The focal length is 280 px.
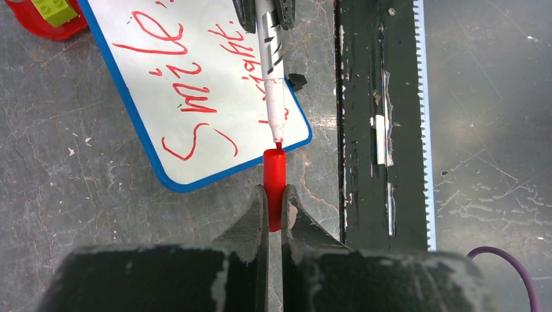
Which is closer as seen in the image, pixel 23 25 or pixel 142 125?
pixel 142 125

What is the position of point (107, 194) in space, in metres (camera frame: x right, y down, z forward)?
(-0.221, 0.048, 0.357)

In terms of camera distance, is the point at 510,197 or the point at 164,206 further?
the point at 510,197

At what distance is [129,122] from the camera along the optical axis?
36.9cm

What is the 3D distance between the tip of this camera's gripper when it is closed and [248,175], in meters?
0.23

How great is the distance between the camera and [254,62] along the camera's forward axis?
1.095 ft

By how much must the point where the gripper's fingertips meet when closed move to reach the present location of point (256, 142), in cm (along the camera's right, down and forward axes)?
(-2.2, -3.3, 13.9)

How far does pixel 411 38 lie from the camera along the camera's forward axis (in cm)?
41.0

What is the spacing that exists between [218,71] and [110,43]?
0.322ft

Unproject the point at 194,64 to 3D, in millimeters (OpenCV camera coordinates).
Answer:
(-82, -89, 269)

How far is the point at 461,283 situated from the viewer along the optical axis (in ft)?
0.10

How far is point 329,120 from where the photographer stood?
39.1 cm

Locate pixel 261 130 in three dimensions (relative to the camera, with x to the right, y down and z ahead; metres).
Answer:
(-0.020, -0.029, 0.300)

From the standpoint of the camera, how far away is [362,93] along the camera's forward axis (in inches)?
15.68

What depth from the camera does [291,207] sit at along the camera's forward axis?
0.11m

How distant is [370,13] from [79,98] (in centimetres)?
42.0

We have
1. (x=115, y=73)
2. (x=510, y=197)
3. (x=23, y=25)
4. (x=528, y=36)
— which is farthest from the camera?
(x=528, y=36)

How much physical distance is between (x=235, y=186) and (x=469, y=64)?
1.263 ft

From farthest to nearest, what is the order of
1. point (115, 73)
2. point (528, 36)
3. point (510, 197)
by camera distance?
point (528, 36) > point (510, 197) > point (115, 73)

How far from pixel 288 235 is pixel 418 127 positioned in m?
0.37

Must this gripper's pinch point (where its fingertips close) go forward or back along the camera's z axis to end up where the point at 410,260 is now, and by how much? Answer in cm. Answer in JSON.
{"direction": "back", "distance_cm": 11.7}

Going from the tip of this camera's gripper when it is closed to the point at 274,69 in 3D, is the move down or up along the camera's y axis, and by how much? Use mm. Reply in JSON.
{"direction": "up", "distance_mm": 57}

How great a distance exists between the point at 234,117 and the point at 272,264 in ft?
0.69

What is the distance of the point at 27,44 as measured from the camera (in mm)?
368

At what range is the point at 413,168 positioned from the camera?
391 millimetres

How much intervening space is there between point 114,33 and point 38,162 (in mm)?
244
